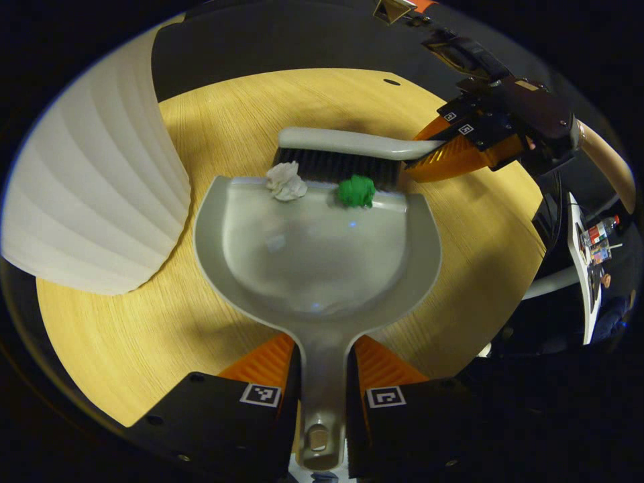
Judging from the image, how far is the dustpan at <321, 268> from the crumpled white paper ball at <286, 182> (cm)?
Around 8.5 centimetres.
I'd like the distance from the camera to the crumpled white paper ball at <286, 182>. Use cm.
16.9 centimetres, roughly.
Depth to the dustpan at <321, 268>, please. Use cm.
Estimated at 17.0 centimetres.
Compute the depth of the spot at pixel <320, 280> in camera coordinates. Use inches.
Somewhere near 6.5 inches.
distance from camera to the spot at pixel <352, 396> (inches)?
2.8 inches.
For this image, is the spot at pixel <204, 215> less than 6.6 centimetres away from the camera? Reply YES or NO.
NO.
